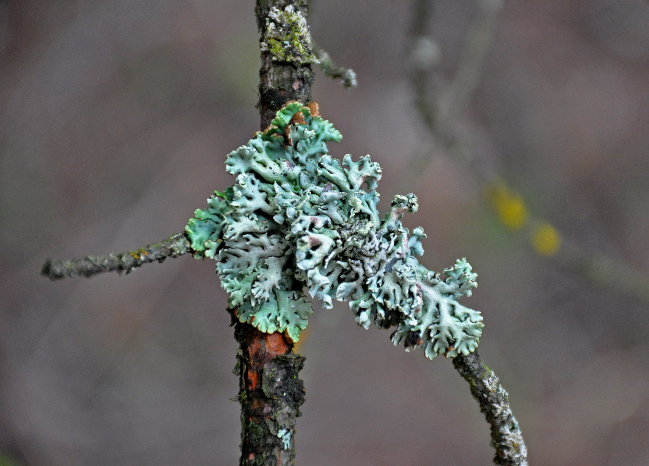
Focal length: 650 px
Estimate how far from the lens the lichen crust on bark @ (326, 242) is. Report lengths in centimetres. Roughly 12.5 cm from the viewpoint.
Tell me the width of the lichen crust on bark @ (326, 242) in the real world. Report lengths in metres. Just about 0.040 m.
